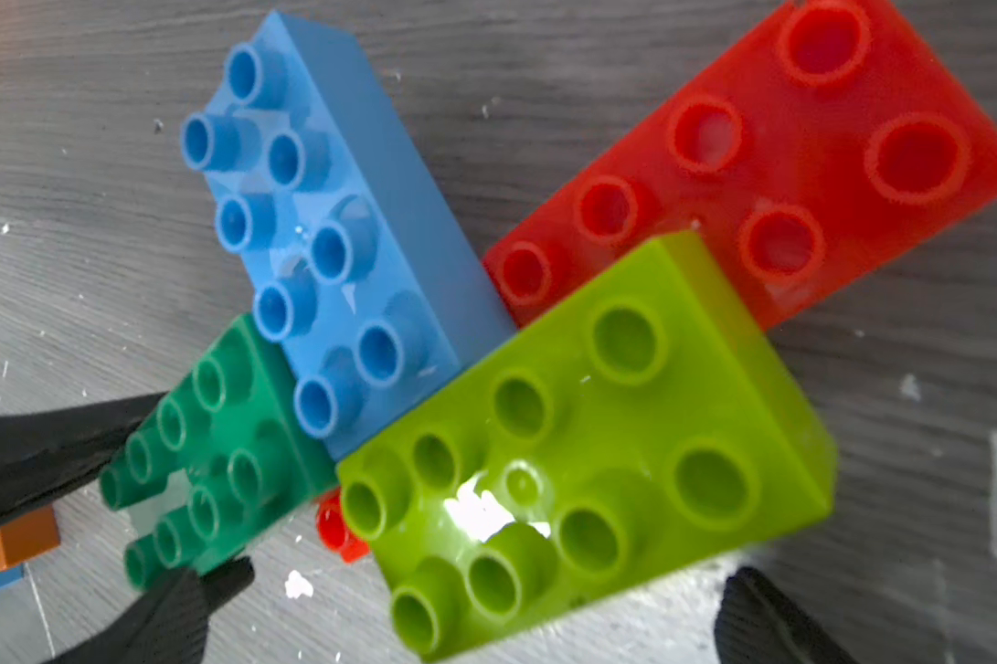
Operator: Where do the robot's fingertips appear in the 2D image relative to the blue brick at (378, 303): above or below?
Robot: Below
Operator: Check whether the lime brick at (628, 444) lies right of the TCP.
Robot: Yes
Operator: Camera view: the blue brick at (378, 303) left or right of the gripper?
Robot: Left
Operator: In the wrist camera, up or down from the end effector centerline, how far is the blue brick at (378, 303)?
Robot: 3.9 cm up
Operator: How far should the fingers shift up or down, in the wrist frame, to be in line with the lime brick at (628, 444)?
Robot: 3.7 cm up
